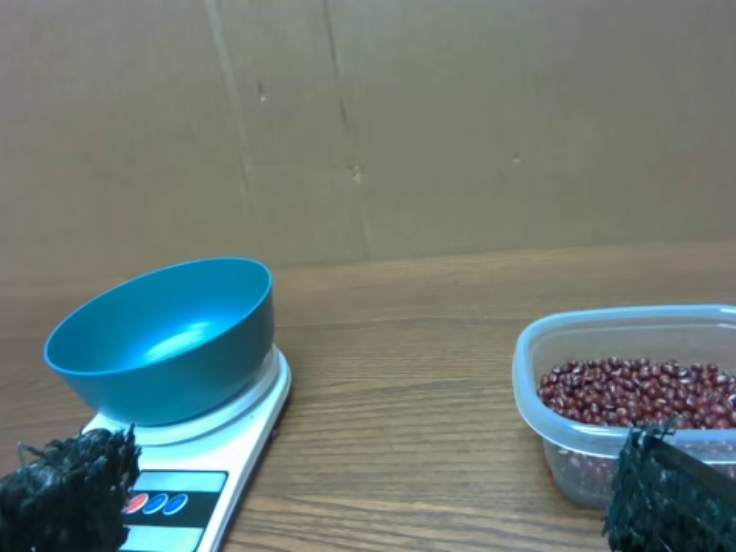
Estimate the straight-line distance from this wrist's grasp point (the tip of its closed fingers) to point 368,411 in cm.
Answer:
30.1

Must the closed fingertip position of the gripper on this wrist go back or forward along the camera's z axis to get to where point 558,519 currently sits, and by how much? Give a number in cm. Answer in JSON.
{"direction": "forward", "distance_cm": 18.2}

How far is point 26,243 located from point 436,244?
62.7 centimetres

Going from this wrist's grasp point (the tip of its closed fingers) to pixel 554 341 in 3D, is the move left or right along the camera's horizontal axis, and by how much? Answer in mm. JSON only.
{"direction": "right", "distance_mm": 120}

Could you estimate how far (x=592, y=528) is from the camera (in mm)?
268

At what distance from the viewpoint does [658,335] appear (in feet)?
1.031

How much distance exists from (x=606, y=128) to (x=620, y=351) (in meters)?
0.306

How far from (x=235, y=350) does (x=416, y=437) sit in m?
0.141

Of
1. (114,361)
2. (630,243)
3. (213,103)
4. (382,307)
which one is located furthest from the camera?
(213,103)

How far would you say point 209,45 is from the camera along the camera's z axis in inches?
22.97

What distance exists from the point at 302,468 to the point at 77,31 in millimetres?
593

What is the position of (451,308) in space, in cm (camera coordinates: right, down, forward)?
(8.6, 3.4, 50.8)

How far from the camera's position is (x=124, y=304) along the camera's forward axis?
43.2cm

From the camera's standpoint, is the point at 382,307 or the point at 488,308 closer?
the point at 488,308

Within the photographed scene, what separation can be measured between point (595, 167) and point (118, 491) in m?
0.569

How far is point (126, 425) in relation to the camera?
34.8 centimetres

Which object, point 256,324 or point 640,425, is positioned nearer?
point 640,425

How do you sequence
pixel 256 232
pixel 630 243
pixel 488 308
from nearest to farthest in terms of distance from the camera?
pixel 488 308 < pixel 630 243 < pixel 256 232

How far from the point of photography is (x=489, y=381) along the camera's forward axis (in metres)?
0.394

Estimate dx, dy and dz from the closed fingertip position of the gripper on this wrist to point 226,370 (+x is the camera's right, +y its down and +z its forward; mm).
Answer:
(-98, 30, 246)

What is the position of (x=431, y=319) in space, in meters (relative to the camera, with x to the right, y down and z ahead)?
(0.064, 0.043, 0.495)

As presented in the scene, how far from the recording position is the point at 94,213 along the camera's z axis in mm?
721

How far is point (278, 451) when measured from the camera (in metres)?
0.365

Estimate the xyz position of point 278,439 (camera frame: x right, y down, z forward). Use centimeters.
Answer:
(-6.7, 12.3, 37.7)

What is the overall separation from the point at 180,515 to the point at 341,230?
1.341 feet

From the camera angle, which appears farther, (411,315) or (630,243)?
(630,243)

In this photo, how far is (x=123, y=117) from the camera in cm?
64.6
